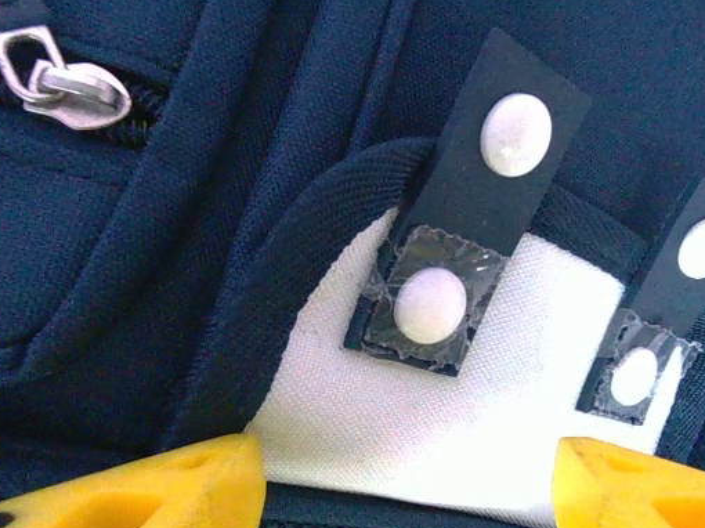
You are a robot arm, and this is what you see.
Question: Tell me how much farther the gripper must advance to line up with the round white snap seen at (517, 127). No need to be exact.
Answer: 0.03 m.

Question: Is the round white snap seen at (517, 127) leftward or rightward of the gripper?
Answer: The answer is right.

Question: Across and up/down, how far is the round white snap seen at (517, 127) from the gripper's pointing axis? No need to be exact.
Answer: It's 0.02 m to the right and 0.04 m up.

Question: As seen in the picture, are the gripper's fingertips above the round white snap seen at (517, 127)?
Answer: No.

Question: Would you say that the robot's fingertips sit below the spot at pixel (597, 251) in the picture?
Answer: Yes.

